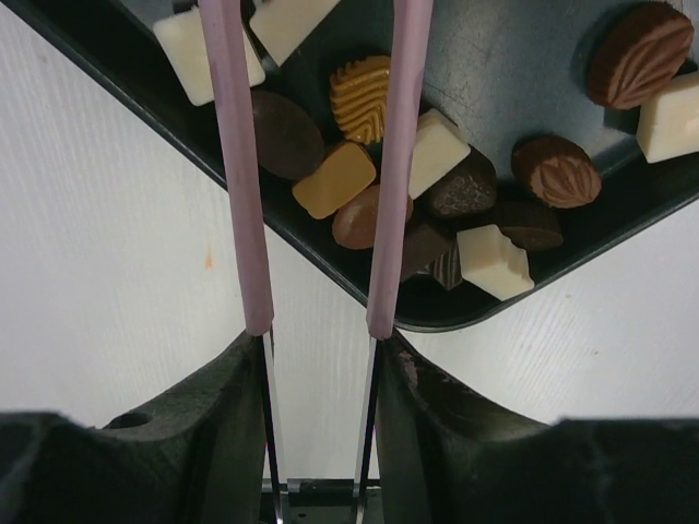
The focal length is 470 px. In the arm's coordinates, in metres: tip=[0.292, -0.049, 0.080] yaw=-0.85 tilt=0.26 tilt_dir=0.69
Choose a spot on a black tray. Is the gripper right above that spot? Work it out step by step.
Black tray: pixel (511, 46)
Spot straight below the gripper: (320, 233)
Gap right in the picture: about 0.069 m
Gap up in the picture: about 0.067 m
Picture right, in the arm's axes = (cos(yaw), sin(yaw)) = (cos(-0.85), sin(-0.85)) = (0.660, -0.751)
Picture up, in the arm's axes = (-sin(yaw), cos(yaw)) = (0.751, 0.660)
Move = gap right * picture right + gap up * picture up = 0.069 * (0.660, -0.751) + 0.067 * (0.751, 0.660) = (0.096, -0.008) m
Target = tip + move = (0.292, -0.049) + (0.096, -0.008) = (0.388, -0.057) m
Distance to move = sqrt(0.096^2 + (-0.008)^2) = 0.096 m
Lined up (within 0.02 m)? 0.096 >= 0.02, so no
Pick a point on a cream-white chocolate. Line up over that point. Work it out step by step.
Cream-white chocolate: pixel (495, 262)
Spot straight below the gripper: (320, 233)
Gap right in the picture: about 0.067 m
Gap up in the picture: about -0.004 m
Picture right, in the arm's axes = (cos(yaw), sin(yaw)) = (cos(-0.85), sin(-0.85)) = (0.660, -0.751)
Picture up, in the arm's axes = (-sin(yaw), cos(yaw)) = (0.751, 0.660)
Move = gap right * picture right + gap up * picture up = 0.067 * (0.660, -0.751) + (-0.004) * (0.751, 0.660) = (0.041, -0.053) m
Target = tip + move = (0.292, -0.049) + (0.041, -0.053) = (0.333, -0.102) m
Distance to move = sqrt(0.041^2 + (-0.053)^2) = 0.067 m
Lined up already (within 0.02 m)? 0.067 >= 0.02, so no
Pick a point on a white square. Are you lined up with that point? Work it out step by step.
White square: pixel (685, 120)
Spot straight below the gripper: (320, 233)
Gap right in the picture: about 0.131 m
Gap up in the picture: about 0.045 m
Picture right, in the arm's axes = (cos(yaw), sin(yaw)) = (cos(-0.85), sin(-0.85)) = (0.660, -0.751)
Picture up, in the arm's axes = (-sin(yaw), cos(yaw)) = (0.751, 0.660)
Move = gap right * picture right + gap up * picture up = 0.131 * (0.660, -0.751) + 0.045 * (0.751, 0.660) = (0.120, -0.069) m
Target = tip + move = (0.292, -0.049) + (0.120, -0.069) = (0.412, -0.118) m
Distance to move = sqrt(0.120^2 + (-0.069)^2) = 0.138 m
Lined up (within 0.02 m)? 0.138 >= 0.02, so no
